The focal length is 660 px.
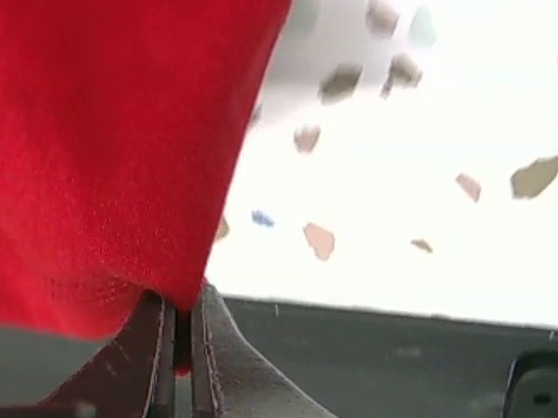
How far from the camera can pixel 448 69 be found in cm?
20.2

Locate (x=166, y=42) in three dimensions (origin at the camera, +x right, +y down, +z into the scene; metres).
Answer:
(-0.031, -0.046, 0.180)

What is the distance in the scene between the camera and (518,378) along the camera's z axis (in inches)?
10.08

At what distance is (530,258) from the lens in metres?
0.235

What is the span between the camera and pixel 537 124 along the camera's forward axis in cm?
20.7

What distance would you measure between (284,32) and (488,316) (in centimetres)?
13.0

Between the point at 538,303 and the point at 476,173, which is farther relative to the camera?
the point at 538,303

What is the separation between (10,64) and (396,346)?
17.9cm

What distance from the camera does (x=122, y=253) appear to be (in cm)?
14.0

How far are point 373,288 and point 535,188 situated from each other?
0.068 metres

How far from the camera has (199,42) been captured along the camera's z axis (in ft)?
0.589

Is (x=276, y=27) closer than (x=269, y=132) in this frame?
Yes

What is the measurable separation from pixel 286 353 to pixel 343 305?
3.6cm

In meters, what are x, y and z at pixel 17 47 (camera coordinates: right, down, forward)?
(-0.076, -0.047, 0.184)

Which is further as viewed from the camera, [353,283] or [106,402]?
[353,283]

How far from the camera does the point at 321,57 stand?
0.205 m

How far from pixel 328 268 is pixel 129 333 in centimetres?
15.0

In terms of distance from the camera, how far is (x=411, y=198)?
229 mm

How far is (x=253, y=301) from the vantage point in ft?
0.882

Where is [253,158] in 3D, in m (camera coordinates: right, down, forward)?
(-0.009, -0.018, 0.230)

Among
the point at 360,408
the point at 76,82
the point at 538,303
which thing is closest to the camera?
the point at 76,82

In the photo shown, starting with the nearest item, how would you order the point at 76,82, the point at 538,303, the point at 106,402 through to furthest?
the point at 106,402 < the point at 76,82 < the point at 538,303

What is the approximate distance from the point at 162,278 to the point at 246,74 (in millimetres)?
71
